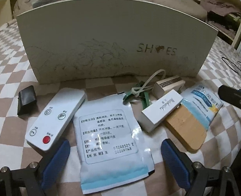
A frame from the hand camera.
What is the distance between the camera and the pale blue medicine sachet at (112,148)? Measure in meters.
0.096 meters

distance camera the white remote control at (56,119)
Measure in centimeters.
10.5 centimeters

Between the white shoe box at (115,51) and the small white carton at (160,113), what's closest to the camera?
The small white carton

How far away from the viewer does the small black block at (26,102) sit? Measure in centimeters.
10.4 centimeters

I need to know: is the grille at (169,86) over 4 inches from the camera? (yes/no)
Yes

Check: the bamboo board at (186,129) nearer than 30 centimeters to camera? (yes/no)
Yes

